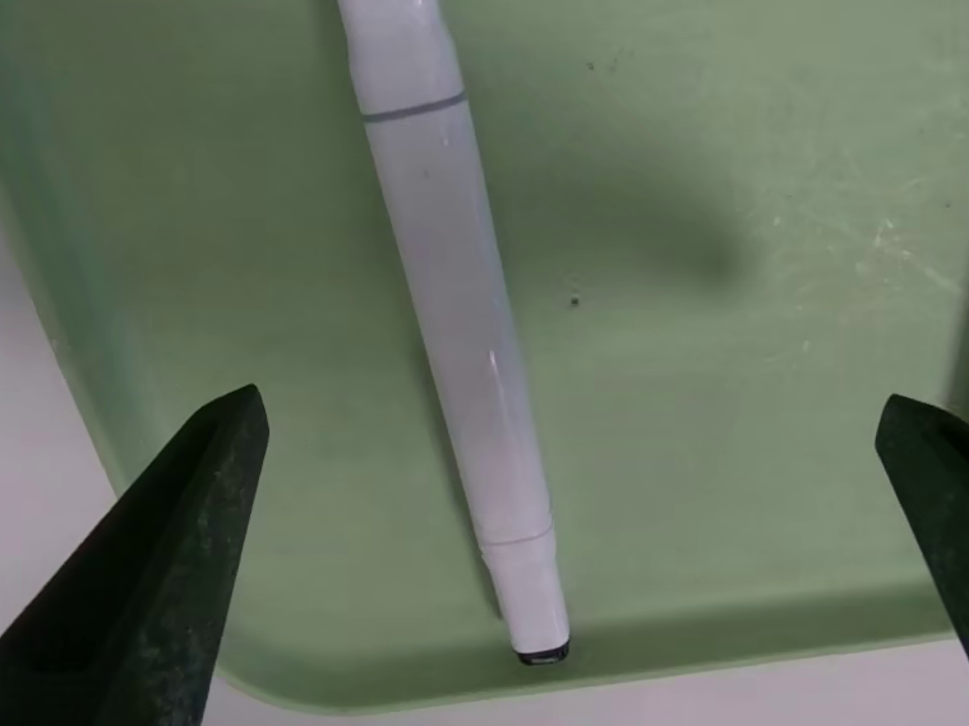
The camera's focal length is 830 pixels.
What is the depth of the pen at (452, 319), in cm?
13.5
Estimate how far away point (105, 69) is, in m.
0.128
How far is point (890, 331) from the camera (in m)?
0.158
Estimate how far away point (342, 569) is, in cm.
18.0
